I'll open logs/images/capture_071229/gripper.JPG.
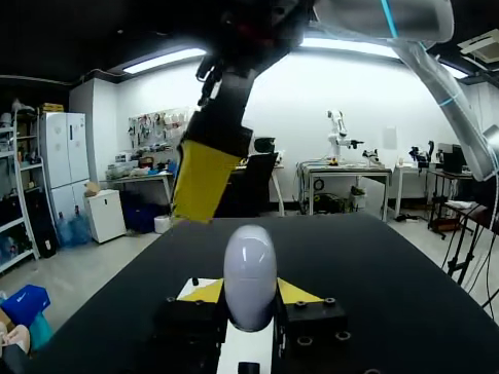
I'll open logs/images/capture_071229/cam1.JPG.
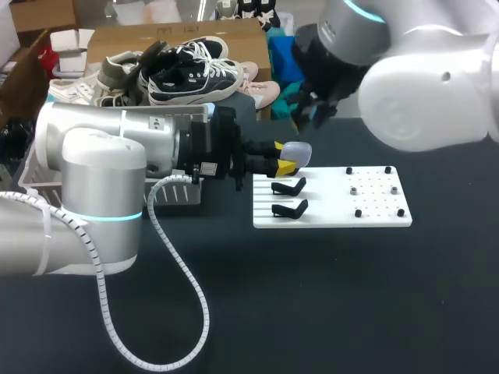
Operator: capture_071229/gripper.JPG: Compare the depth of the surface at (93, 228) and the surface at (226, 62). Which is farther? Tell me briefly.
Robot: That would be the surface at (93, 228).
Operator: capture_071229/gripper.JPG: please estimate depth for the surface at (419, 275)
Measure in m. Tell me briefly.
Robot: I'd estimate 0.30m.
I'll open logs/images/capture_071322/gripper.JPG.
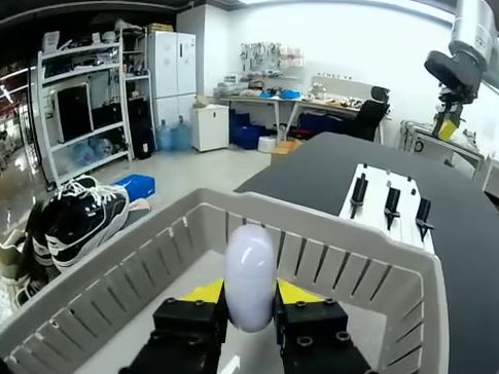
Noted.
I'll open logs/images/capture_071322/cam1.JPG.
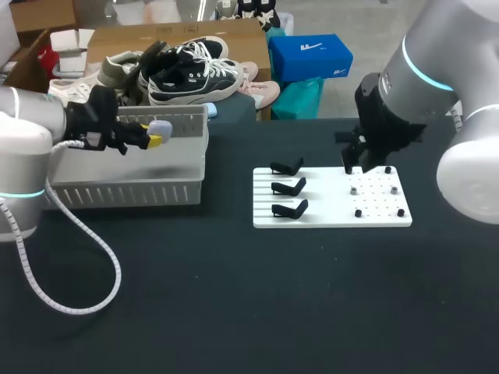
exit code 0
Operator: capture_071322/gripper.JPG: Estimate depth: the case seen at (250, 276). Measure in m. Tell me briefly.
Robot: I'd say 0.09m.
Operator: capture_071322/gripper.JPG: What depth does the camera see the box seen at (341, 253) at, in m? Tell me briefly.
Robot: Estimated at 0.17m.
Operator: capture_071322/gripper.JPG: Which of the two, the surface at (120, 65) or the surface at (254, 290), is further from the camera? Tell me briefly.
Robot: The surface at (120, 65) is the farther one.
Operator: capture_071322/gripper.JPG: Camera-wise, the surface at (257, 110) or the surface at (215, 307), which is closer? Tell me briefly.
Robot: I'd say the surface at (215, 307).
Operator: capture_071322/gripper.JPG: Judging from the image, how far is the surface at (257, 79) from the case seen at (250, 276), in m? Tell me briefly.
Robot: Looks like 3.87m.
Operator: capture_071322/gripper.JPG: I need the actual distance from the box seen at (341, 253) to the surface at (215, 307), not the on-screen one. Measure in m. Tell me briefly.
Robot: Somewhere around 0.13m.
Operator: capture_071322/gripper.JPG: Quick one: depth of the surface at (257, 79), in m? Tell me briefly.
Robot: Estimated at 3.45m.
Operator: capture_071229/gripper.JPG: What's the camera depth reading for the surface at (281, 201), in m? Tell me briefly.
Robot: Depth: 2.90m.
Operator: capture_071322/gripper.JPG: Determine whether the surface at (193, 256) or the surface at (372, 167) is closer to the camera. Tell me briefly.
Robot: Going with the surface at (193, 256).
